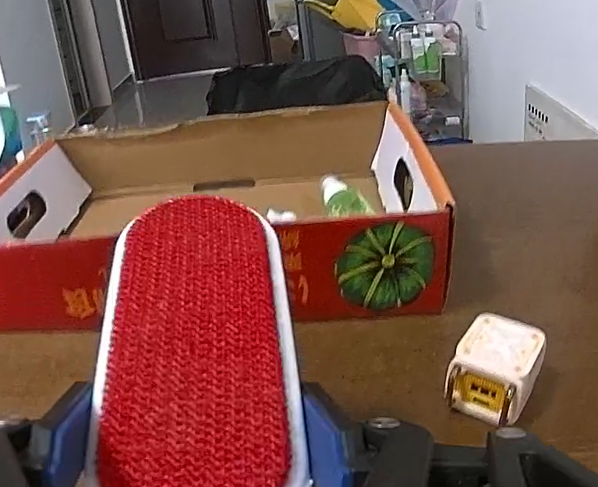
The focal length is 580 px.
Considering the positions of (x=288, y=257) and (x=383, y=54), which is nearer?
(x=288, y=257)

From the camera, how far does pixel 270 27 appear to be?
450.0 cm

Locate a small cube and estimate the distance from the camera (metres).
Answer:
(495, 378), 0.256 metres

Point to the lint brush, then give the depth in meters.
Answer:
(195, 374), 0.130 meters

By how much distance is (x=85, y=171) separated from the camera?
54.0cm

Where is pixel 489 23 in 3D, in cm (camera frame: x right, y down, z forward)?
(61.0, -67.1, 164.7)

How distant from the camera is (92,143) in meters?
0.527

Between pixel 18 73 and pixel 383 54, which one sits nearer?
pixel 383 54

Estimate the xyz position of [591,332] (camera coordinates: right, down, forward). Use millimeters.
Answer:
(182, 52, 322)

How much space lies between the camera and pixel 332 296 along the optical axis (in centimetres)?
34.3

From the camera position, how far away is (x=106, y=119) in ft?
11.886

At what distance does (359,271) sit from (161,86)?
431.8 centimetres

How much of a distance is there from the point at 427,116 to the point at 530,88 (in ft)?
2.184

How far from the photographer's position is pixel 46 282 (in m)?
0.337

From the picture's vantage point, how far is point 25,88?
271.2cm

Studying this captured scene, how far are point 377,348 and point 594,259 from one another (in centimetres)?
19.2

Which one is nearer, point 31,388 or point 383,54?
point 31,388

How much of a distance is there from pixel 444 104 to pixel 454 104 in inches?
1.44

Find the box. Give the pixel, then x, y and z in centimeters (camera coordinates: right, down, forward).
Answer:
[13,283], at (-18.1, 2.5, 33.8)

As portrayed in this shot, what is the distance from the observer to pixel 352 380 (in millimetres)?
306
